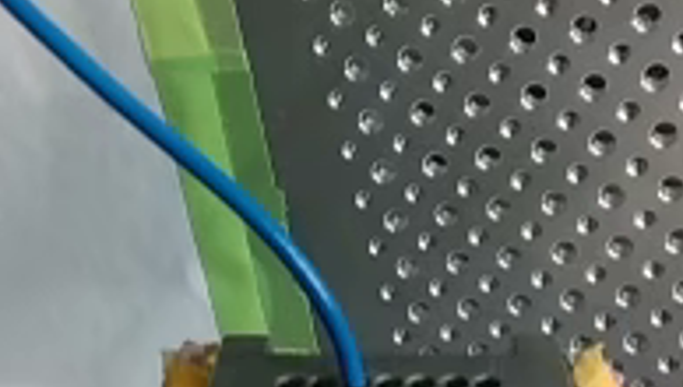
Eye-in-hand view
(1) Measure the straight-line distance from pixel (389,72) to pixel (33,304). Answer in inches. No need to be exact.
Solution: Around 8 inches
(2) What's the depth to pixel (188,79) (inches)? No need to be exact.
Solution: Around 16 inches
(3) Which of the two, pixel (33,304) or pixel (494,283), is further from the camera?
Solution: Pixel (33,304)
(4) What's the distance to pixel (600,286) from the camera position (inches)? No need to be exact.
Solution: Around 15 inches
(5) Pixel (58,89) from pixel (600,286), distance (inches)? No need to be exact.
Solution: Around 9 inches
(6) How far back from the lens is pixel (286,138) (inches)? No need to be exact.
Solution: Around 16 inches
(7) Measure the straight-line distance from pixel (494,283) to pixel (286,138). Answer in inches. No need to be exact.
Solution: Around 4 inches
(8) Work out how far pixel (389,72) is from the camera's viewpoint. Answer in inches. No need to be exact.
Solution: Around 15 inches
